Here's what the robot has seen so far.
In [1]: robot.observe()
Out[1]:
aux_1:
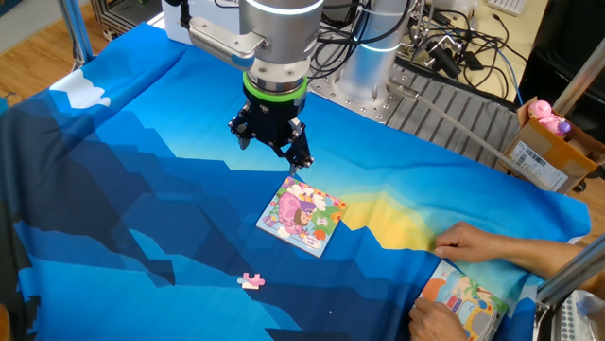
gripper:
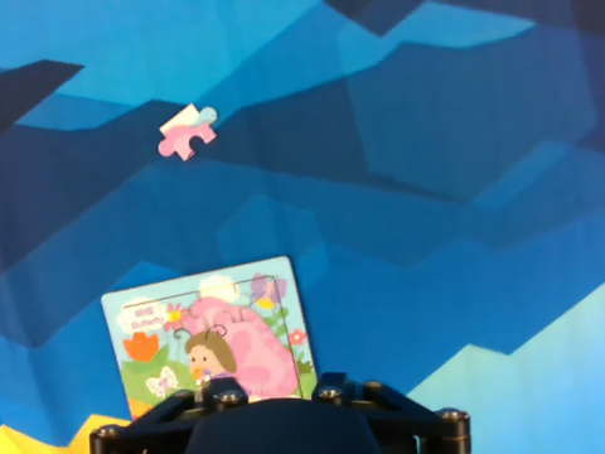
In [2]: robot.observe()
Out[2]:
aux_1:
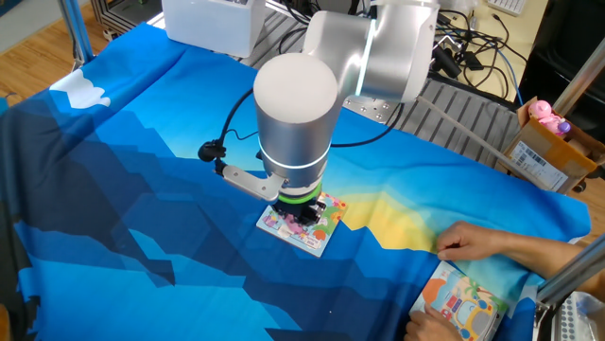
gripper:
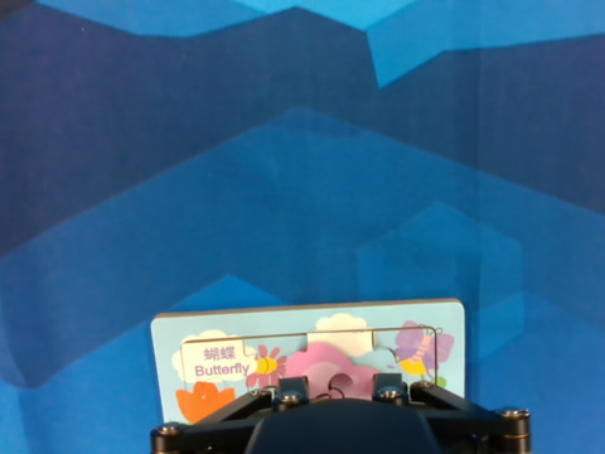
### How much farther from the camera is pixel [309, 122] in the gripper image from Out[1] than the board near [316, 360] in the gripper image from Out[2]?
15.3cm

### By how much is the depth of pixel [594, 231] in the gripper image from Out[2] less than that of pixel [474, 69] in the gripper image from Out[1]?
16.9cm

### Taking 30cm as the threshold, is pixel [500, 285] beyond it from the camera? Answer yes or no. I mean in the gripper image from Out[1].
yes

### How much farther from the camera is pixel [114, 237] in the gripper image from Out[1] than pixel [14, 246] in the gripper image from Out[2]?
16.9cm

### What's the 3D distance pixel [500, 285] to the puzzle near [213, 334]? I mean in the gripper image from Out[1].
22.5cm

